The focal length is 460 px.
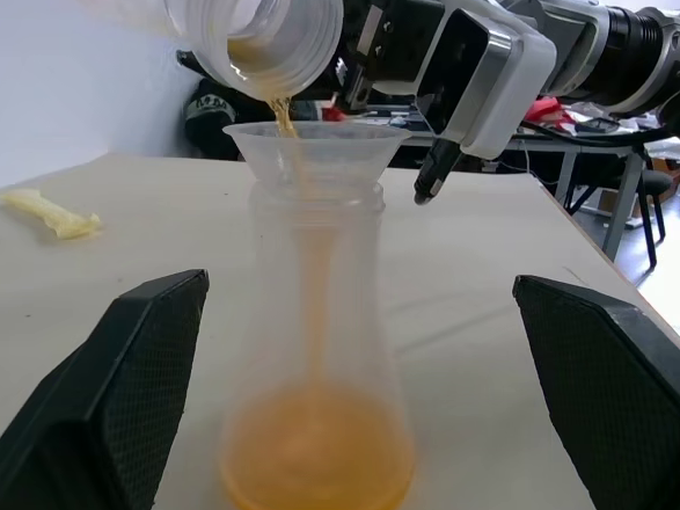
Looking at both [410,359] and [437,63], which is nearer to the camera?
[437,63]

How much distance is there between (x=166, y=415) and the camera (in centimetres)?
7.4

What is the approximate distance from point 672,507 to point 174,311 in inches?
3.11

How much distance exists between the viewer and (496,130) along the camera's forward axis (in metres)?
0.169

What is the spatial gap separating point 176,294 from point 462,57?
0.144 metres

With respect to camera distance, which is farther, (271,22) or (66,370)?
(271,22)

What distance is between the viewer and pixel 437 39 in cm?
19.1

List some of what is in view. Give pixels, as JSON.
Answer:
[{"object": "small clear funnel", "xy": [316, 141]}]

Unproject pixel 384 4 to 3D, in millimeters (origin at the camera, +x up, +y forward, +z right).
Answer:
(100, 182, 18)

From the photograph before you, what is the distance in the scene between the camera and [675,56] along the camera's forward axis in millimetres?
270

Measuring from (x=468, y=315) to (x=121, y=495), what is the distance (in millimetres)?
303

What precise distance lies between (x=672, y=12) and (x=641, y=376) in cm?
30.9

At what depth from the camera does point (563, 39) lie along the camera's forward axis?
253mm

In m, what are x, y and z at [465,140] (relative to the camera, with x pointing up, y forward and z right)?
(0.045, 0.180, 0.049)

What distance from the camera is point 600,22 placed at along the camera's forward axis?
251 millimetres

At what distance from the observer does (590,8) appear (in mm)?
252

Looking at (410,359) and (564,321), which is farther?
(410,359)

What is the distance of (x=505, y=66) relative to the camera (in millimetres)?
159
